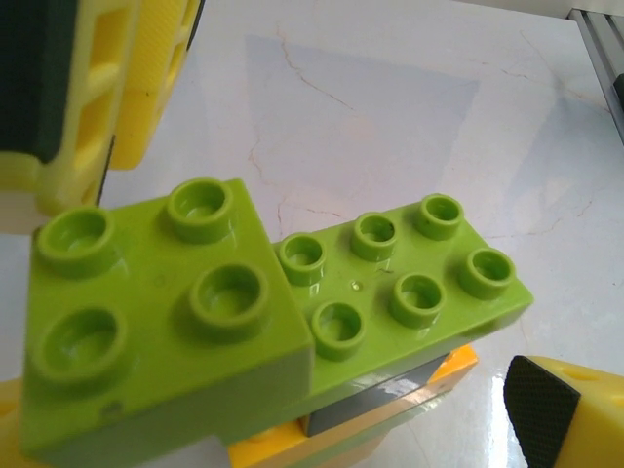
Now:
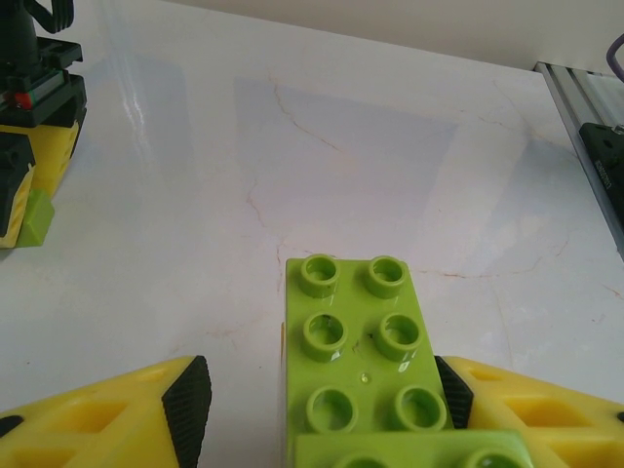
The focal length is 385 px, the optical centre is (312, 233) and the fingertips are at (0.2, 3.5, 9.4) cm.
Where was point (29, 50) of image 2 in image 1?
out of view
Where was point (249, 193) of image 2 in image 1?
[251, 150]
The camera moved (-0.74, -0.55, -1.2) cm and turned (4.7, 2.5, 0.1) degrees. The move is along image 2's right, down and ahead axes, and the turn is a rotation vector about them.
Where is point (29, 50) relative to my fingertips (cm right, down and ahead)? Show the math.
In image 1: out of view, so can't triangulate
Estimated depth ~ 17.5 cm
Right of the camera ~ -13.0 cm
Down from the camera ~ -8.4 cm
Offset = (right, down, depth) - fingertips = (-13.0, -8.4, 17.5) - (0.2, 3.5, 9.4) = (-13.2, -11.9, 8.1) cm
Between the fingers? no
